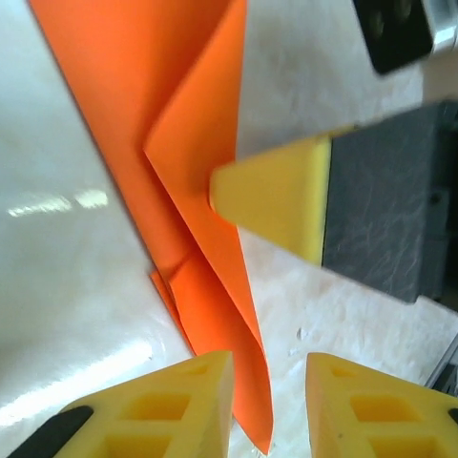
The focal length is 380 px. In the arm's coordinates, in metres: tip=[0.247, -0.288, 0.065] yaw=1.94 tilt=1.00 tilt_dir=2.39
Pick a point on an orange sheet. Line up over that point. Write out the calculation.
Orange sheet: pixel (152, 67)
Where the gripper would land: (139, 326)
Gap right in the picture ≈ 0.004 m
Gap up in the picture ≈ 0.084 m
Picture right, in the arm's axes = (cos(yaw), sin(yaw)) = (cos(1.94), sin(1.94)) = (-0.361, 0.933)
Picture up, in the arm's axes = (-sin(yaw), cos(yaw)) = (-0.933, -0.361)
Move = gap right * picture right + gap up * picture up = 0.004 * (-0.361, 0.933) + 0.084 * (-0.933, -0.361) = (-0.080, -0.027) m
Goal = tip + move = (0.247, -0.288) + (-0.080, -0.027) = (0.167, -0.315) m
Distance to move = sqrt((-0.080)^2 + (-0.027)^2) = 0.084 m
Lined up before the move (within 0.02 m)? 0.084 >= 0.02, so no
